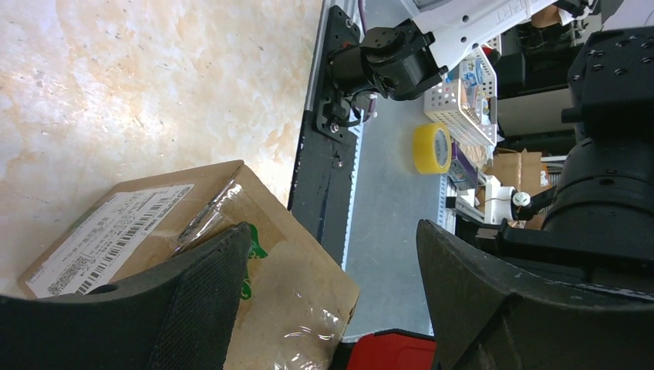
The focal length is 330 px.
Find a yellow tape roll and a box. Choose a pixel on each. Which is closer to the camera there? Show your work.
Yellow tape roll: pixel (432, 142), depth ≈ 66.6 cm
Box: pixel (162, 212), depth ≈ 16.4 cm
Compare the depths: 16.4 < 66.6
Closer: box
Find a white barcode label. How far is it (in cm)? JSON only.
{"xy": [82, 265], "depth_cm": 17.6}
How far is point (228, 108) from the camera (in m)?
0.355
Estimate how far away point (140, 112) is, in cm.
28.5
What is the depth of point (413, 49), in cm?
37.9
